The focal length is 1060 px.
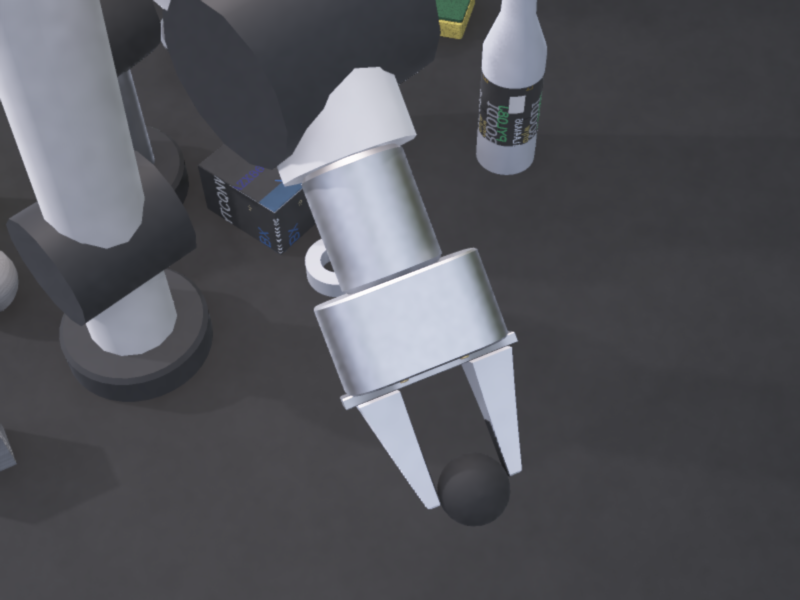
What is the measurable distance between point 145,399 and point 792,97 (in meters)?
0.750

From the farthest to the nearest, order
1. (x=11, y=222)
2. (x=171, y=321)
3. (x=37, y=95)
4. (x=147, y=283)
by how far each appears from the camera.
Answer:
(x=171, y=321), (x=147, y=283), (x=11, y=222), (x=37, y=95)

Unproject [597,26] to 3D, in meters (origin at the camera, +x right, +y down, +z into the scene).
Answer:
(0.228, -0.316, 1.224)

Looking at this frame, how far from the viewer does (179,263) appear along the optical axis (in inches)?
39.99

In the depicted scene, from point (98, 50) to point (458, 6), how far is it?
2.049ft

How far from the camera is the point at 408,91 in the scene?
3.806 ft

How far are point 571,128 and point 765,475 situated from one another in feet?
1.403

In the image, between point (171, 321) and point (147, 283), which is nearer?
point (147, 283)

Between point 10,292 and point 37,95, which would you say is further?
point 10,292

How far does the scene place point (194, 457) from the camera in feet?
2.913

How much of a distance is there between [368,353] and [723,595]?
42.6cm

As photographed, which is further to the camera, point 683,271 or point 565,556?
point 683,271

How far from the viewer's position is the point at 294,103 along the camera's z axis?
1.684ft

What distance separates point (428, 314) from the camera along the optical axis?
0.543 m

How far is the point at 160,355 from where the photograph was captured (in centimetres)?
90.9

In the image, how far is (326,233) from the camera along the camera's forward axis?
0.554 meters

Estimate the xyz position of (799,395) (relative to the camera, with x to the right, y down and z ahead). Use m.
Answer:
(0.346, 0.083, 0.918)

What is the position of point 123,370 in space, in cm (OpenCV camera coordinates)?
(-23.5, 6.0, 90.0)

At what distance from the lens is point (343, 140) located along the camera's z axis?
0.528m

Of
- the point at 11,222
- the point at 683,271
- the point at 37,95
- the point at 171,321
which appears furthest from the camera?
the point at 683,271

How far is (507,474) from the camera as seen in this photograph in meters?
0.578

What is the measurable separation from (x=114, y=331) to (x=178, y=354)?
5.9cm

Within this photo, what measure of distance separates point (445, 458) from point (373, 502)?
0.235 feet
